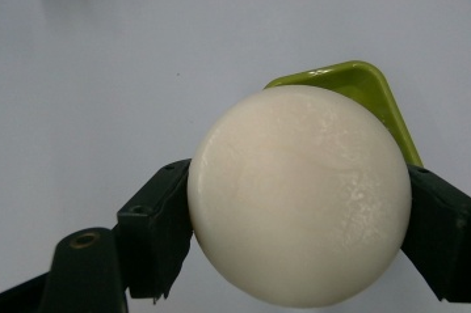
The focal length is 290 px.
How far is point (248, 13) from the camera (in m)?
0.263
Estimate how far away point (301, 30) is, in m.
0.257
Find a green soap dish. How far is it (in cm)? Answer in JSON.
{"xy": [353, 77], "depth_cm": 21.2}
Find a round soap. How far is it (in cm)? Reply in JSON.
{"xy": [299, 185], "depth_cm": 7.3}
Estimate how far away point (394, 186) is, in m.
0.075
